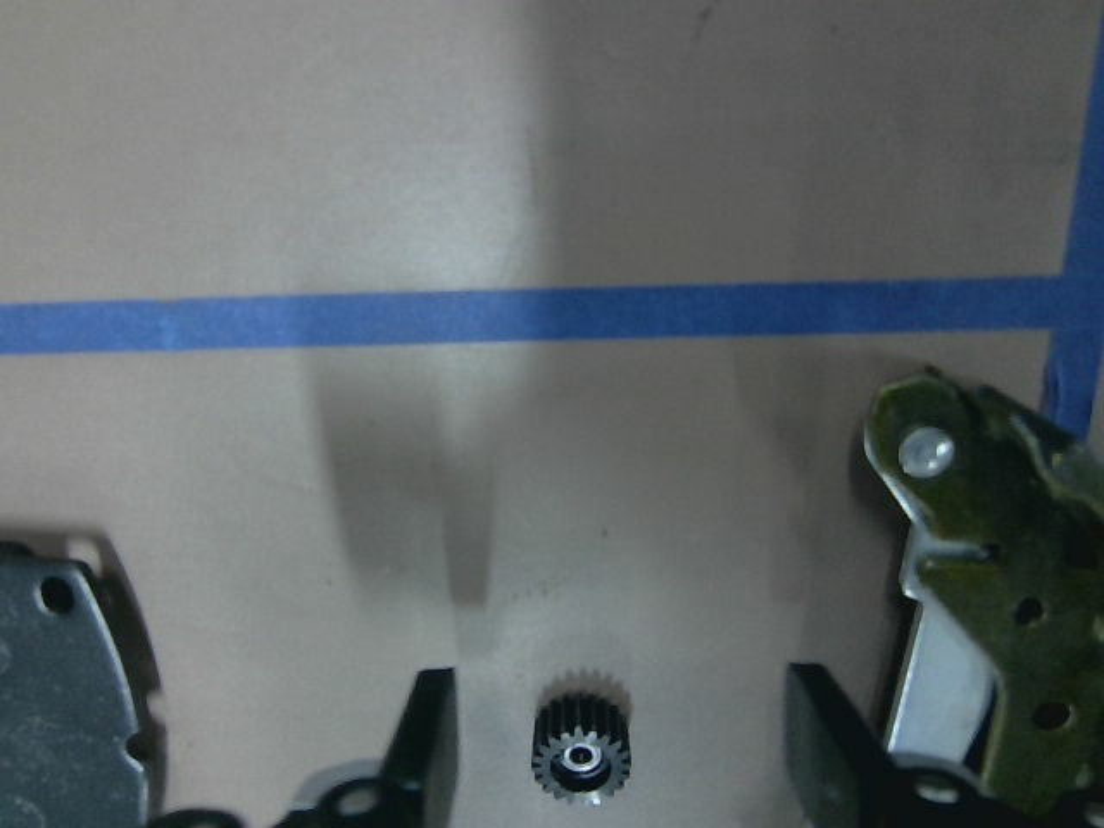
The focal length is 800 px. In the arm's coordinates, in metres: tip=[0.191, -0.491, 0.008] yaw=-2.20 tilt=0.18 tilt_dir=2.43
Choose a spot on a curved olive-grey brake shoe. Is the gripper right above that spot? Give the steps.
Curved olive-grey brake shoe: at (994, 589)
Where the gripper would land: (614, 660)
Error right in the image: about 0.069 m
Error up in the image: about 0.027 m
Image right, in the arm's axes = (cos(yaw), sin(yaw)) = (cos(-2.20), sin(-2.20)) = (-0.589, -0.808)
Image up, in the arm's axes = (-sin(yaw), cos(yaw)) = (0.808, -0.589)
Move = error right * image right + error up * image up = 0.069 * (-0.589, -0.808) + 0.027 * (0.808, -0.589) = (-0.019, -0.072) m
Target = tip + move = (0.191, -0.491) + (-0.019, -0.072) = (0.172, -0.563) m
Distance to move = sqrt((-0.019)^2 + (-0.072)^2) = 0.074 m
Lined up (within 0.02 m)? 0.074 >= 0.02, so no
